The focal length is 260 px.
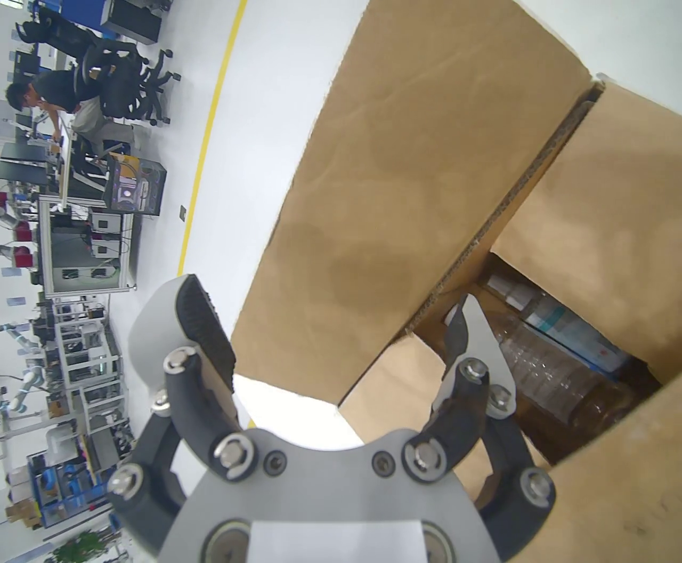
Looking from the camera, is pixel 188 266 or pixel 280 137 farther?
pixel 188 266

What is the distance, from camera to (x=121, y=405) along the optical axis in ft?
12.191

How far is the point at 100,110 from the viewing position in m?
2.174

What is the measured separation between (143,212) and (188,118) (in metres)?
0.960

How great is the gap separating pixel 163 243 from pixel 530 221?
9.221 feet

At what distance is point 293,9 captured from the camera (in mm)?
1241

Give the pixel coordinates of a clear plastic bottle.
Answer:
[538,367]

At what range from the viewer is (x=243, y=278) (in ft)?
5.358

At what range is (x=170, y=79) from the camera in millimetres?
2112

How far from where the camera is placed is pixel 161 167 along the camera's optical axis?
7.310ft

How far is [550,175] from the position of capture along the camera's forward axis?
15.2 centimetres

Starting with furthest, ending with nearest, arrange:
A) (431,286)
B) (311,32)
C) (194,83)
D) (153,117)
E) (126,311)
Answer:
(126,311) → (153,117) → (194,83) → (311,32) → (431,286)

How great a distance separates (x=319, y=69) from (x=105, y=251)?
2.772 m

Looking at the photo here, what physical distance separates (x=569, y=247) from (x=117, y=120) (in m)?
3.807

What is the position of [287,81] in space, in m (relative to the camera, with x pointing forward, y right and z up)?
(1.295, -0.231, 1.060)

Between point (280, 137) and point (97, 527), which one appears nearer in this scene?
point (280, 137)

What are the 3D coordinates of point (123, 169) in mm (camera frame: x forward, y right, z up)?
(2063, -1777, 972)

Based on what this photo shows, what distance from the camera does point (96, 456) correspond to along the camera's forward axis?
336.1 cm
